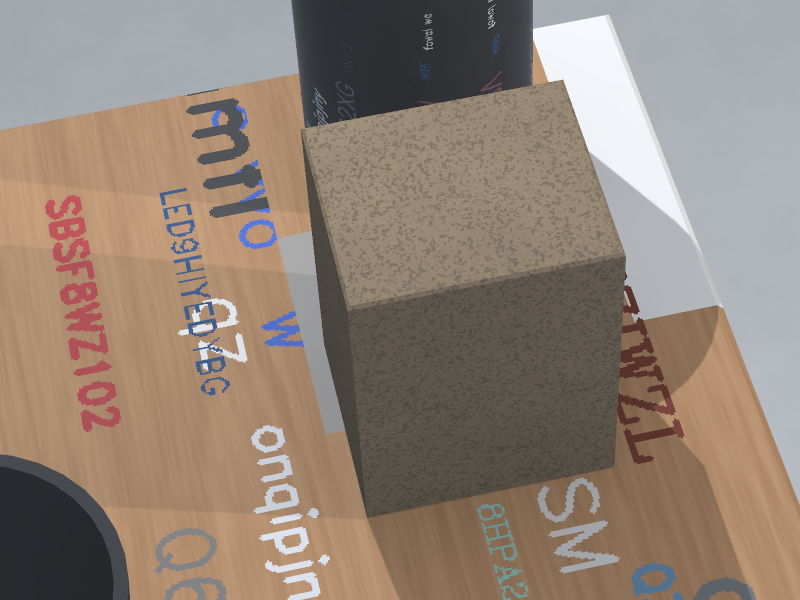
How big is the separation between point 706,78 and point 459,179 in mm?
1145

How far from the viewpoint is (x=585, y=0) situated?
1.745 meters

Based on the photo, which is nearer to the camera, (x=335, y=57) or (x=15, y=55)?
(x=335, y=57)

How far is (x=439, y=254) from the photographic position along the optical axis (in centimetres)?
56.0

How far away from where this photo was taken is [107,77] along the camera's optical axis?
1717 mm

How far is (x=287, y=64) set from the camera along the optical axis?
1.718 meters

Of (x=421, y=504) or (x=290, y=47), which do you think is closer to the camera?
(x=421, y=504)

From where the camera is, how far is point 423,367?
1.887 feet

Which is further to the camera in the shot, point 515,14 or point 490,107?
point 515,14

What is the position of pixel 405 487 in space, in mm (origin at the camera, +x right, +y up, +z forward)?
(1, -48, 614)

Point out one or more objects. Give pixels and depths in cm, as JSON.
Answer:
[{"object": "box", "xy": [467, 295], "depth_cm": 55.7}]

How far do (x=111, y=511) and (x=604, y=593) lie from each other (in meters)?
0.130

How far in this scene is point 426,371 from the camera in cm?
57.7

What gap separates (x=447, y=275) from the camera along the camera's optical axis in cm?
55.6

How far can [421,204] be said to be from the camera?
0.569 metres

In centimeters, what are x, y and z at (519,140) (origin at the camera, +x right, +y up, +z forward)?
(2.9, 3.9, 58.0)

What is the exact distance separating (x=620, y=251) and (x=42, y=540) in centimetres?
14.9
